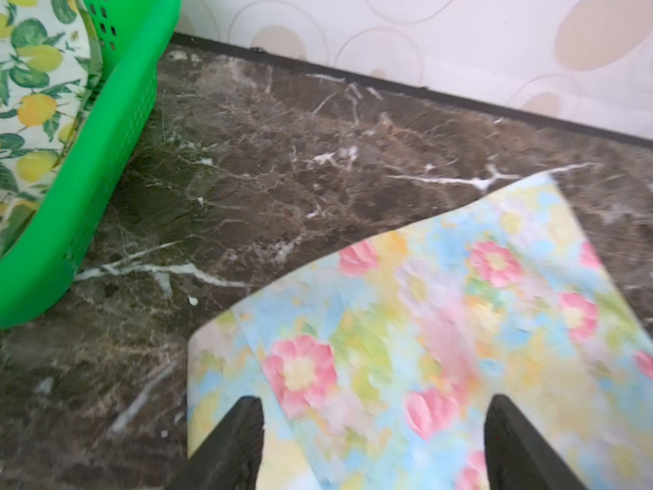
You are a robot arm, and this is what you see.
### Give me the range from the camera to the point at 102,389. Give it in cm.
Seen from the camera, the point at 102,389 lies at a depth of 22.6 centimetres.

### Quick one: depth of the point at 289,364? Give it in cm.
The depth of the point at 289,364 is 23.1 centimetres.

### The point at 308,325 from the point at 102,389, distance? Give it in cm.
From the point at 308,325 to the point at 102,389 it is 12.2 centimetres.

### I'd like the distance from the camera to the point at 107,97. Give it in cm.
From the viewpoint of this photo, the point at 107,97 is 18.2 centimetres away.

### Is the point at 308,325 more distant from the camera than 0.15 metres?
Yes

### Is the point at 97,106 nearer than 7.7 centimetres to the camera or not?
No

